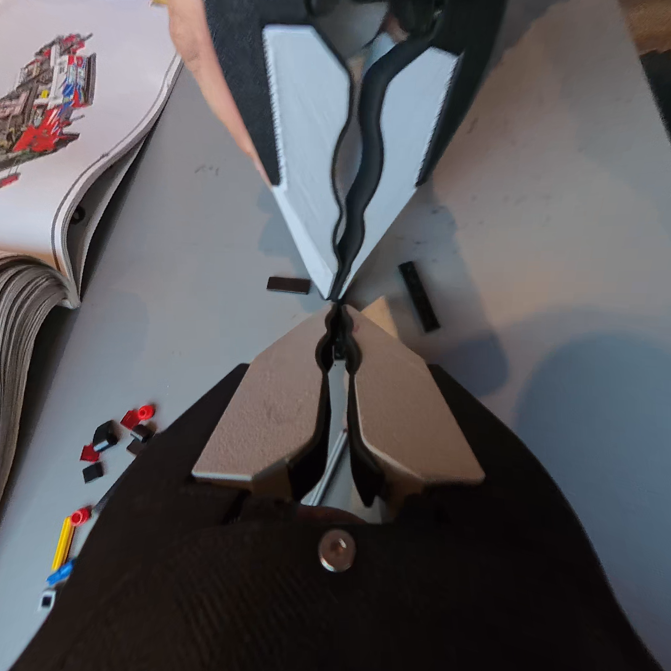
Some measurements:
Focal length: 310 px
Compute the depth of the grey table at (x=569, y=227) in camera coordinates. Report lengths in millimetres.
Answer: 166
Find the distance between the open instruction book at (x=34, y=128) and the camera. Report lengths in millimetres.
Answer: 221
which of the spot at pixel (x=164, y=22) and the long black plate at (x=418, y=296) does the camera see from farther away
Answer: spot at pixel (x=164, y=22)
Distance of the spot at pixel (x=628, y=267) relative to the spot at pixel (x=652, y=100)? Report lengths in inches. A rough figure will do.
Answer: 4
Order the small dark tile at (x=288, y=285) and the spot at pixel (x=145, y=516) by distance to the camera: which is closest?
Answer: spot at pixel (x=145, y=516)
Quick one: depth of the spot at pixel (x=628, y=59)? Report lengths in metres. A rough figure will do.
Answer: 0.19
